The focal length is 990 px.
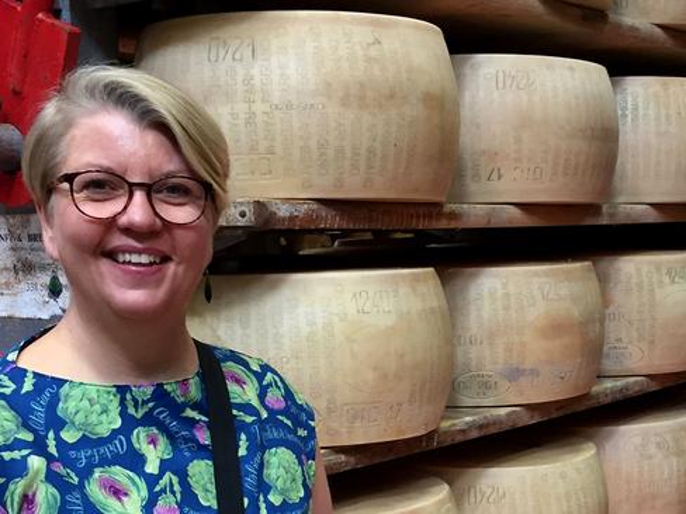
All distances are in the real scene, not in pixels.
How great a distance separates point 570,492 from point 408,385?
467mm

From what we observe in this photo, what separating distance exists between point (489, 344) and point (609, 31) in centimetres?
66

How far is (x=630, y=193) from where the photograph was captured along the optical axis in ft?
6.28

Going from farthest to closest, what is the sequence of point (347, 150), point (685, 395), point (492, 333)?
point (685, 395), point (492, 333), point (347, 150)

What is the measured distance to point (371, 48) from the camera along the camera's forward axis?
1.31 meters

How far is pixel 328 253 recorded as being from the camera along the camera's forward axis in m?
1.79

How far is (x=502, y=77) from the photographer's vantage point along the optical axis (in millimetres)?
1602

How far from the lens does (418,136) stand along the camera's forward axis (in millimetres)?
1351

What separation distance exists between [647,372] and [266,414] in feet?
3.85

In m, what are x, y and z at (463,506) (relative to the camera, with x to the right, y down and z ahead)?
(0.20, 0.42, 1.65)

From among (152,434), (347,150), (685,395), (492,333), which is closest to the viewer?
(152,434)

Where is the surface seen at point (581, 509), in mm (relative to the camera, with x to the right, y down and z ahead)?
(406, 430, 1684)

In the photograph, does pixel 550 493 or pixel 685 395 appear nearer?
pixel 550 493

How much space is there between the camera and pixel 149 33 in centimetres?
135

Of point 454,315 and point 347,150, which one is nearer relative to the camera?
point 347,150

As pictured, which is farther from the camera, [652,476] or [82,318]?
[652,476]

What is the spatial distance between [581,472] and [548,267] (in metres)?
0.36

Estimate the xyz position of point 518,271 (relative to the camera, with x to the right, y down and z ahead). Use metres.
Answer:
(0.29, 0.02, 1.64)

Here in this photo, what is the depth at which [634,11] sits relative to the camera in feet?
6.31

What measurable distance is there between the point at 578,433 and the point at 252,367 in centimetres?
109

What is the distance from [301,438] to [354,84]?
49 centimetres

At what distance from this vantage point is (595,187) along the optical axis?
172 cm

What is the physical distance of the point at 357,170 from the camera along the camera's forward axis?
131 cm
